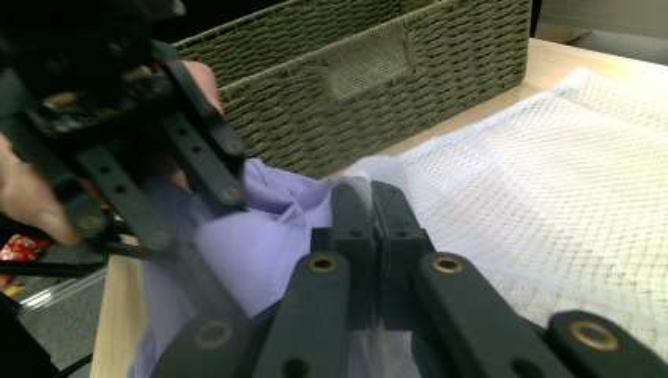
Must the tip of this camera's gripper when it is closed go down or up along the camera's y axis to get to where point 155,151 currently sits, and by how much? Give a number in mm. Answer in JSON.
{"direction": "up", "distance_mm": 23}

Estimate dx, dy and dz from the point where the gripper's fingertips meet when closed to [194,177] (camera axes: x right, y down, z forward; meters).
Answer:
(-0.066, -0.011, 0.029)

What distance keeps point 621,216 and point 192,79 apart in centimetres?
28.2

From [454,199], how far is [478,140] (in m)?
0.083

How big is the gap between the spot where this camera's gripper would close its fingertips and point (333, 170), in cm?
24.7

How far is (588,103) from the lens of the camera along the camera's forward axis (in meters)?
0.330

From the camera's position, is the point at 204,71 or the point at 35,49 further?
the point at 204,71

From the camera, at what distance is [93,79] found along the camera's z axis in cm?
12.4

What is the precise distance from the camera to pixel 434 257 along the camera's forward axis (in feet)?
0.237

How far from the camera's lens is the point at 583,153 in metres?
0.285

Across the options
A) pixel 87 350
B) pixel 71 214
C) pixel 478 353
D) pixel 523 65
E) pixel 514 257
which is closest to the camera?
pixel 478 353

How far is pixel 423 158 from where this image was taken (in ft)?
1.095

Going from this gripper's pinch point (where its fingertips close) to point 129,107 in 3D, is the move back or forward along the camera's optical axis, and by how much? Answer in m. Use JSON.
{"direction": "forward", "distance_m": 0.022}

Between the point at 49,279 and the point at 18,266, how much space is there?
0.175 m

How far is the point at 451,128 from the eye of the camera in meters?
0.365

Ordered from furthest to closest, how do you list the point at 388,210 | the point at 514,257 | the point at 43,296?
1. the point at 43,296
2. the point at 514,257
3. the point at 388,210

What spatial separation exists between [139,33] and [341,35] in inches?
18.98

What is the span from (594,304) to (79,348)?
1.401m

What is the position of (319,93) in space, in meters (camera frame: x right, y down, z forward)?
(-0.013, -0.087, 0.314)

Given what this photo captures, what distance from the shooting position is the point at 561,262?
0.723ft

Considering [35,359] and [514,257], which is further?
[35,359]

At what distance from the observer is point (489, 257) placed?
0.237m

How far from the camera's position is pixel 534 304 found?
20.6 cm

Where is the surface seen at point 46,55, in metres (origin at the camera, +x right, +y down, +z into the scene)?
(-0.088, -0.041, 0.104)

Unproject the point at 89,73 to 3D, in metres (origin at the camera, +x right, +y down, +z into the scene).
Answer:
(-0.086, -0.041, 0.120)

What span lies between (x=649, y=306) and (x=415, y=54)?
10.14 inches
